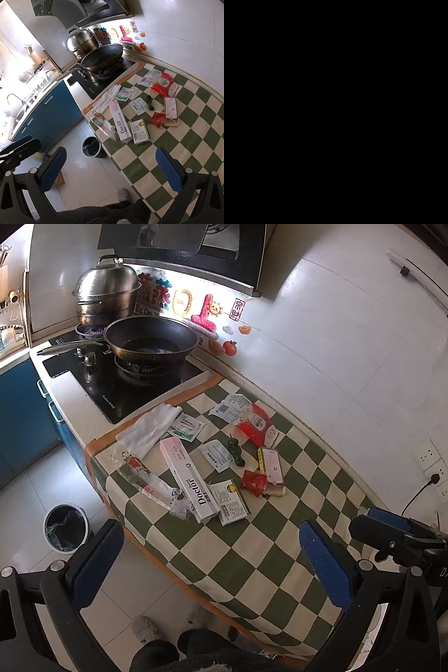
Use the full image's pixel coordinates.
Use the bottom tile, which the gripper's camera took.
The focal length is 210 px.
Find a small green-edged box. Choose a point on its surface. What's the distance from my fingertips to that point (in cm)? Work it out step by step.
Where the fingertips would meet: pixel (209, 513), depth ~ 13.1 cm
Small green-edged box: pixel (230, 501), depth ~ 46.3 cm
Ahead = object depth - fingertip depth = 46.3 - 13.1 = 33.2 cm
Right of the fingertips ~ 4.5 cm
Down from the fingertips ~ 6.0 cm
Total distance = sqrt(ahead**2 + right**2 + down**2) = sqrt(33.2**2 + 4.5**2 + 6.0**2) = 34.0 cm
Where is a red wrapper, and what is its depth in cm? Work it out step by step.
Pixel: (253, 482)
Edges: (241, 478), (265, 487)
Apparent size = sqrt((265 - 241)**2 + (487 - 478)**2) = 26 px
Physical size ~ 6.4 cm
Distance from the camera = focal length * physical size / apparent size = 210 * 6.4 / 26 = 51.7 cm
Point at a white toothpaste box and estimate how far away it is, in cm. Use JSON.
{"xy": [189, 478], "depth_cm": 45.6}
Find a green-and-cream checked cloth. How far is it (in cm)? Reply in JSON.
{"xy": [244, 543], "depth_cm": 43.7}
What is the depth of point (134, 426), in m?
0.529
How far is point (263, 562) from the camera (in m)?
0.421
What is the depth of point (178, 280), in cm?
62.3
